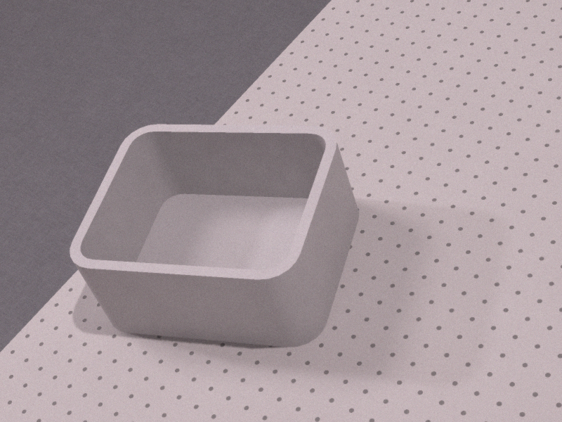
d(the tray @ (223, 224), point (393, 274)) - 8.3 cm
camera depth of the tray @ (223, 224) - 49.0 cm
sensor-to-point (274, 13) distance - 182.9 cm
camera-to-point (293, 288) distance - 41.6 cm
